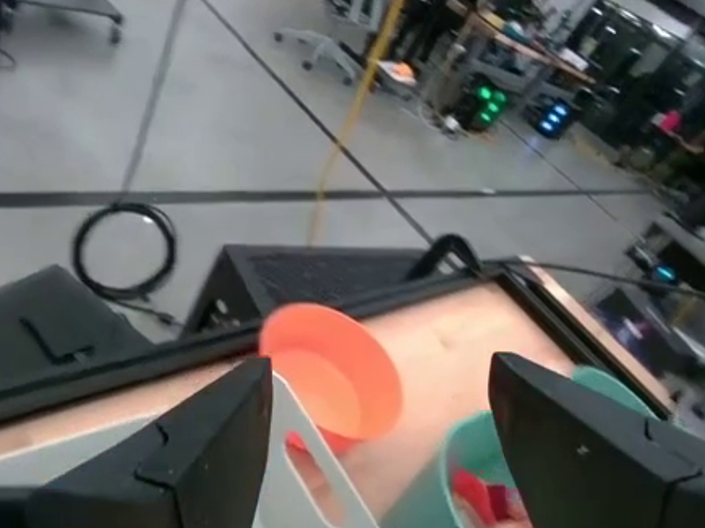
[request] Camera-to-surface at (55, 243) range in feet? Roughly is fine.
[reply] That's 5 feet.
[request] Nearer to camera: the surface at (665, 21), or the surface at (38, 140)?
[reply] I'd say the surface at (38, 140).
[request] I'd like the distance from the camera to the surface at (561, 164). In feet, please. Roughly is fine.
[reply] 17 feet from the camera.
